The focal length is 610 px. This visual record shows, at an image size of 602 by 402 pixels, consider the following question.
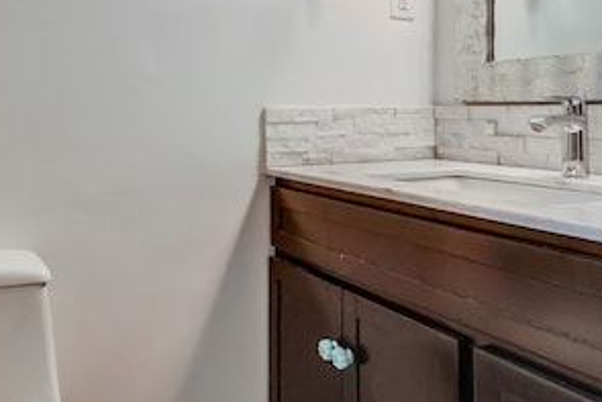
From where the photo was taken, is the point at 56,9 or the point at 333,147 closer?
the point at 56,9

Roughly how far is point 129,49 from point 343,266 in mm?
643

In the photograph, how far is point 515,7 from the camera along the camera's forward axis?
1585 mm

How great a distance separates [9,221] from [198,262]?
44cm

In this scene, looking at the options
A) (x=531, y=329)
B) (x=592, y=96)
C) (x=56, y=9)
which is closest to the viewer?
(x=531, y=329)

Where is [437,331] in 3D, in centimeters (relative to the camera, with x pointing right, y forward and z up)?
(21, 109, -21)

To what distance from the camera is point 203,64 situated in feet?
4.52

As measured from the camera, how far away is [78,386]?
1.34 m

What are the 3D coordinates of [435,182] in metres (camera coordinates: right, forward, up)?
(0.30, 1.50, 0.05)

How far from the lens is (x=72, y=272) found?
50.7 inches

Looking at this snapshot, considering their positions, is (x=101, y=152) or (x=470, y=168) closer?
(x=101, y=152)

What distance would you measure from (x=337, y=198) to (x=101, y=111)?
1.75 feet

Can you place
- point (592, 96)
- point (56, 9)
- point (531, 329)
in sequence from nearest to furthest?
point (531, 329) < point (56, 9) < point (592, 96)

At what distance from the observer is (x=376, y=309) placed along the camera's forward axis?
3.99ft

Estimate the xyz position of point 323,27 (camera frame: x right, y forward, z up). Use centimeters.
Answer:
(5, 154, 44)

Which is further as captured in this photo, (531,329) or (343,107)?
(343,107)

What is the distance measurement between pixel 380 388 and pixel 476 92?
81 cm

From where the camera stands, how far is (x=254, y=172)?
4.89ft

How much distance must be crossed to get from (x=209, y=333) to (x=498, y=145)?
853mm

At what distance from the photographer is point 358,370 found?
1275 millimetres

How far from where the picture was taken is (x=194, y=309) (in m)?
1.46

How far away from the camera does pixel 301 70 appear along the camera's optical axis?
4.99ft

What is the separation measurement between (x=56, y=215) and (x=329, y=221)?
57 centimetres
